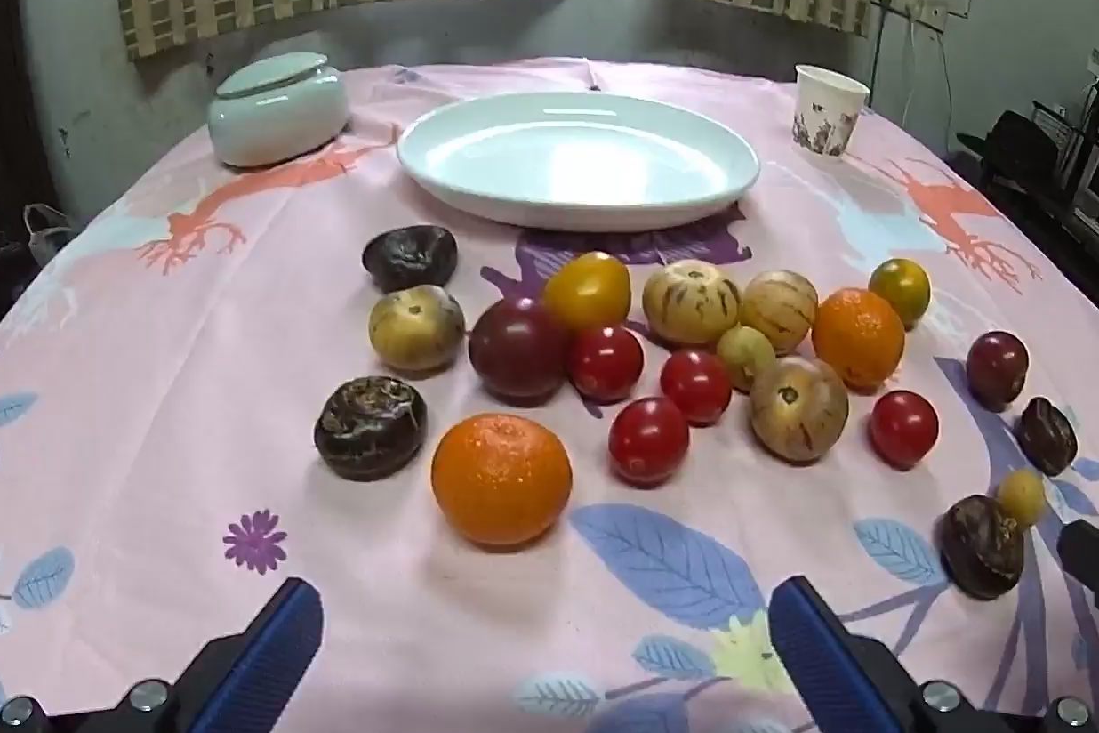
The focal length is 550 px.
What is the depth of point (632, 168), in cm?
36.9
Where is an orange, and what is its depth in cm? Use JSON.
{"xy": [501, 475], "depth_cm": 16.2}
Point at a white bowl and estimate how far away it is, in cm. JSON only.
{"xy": [279, 106], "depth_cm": 37.0}
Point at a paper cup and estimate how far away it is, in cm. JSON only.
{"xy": [828, 98], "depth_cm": 37.1}
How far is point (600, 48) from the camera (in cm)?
92.7
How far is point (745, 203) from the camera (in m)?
0.354
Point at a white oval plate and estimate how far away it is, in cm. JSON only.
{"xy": [586, 162], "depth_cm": 37.5}
